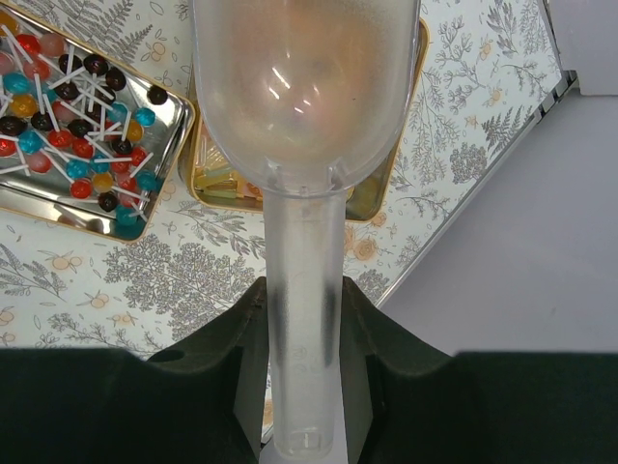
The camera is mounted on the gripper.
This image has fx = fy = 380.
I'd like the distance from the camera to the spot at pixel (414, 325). 490 millimeters
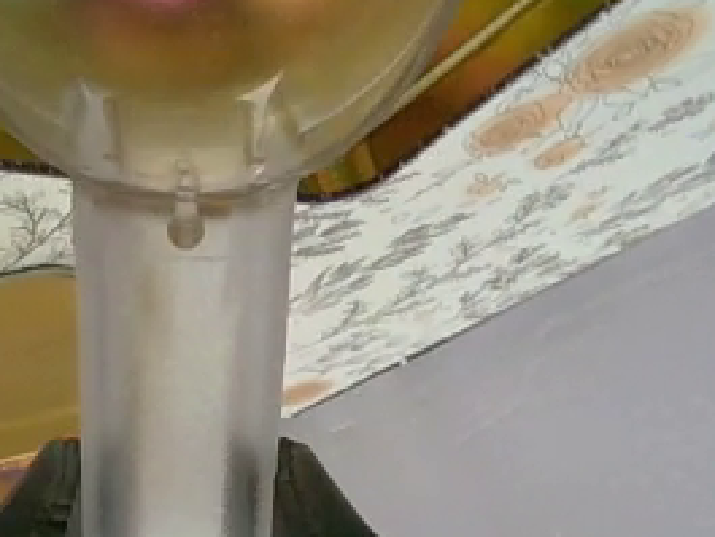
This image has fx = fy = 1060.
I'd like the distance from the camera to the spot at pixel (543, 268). 498 millimeters
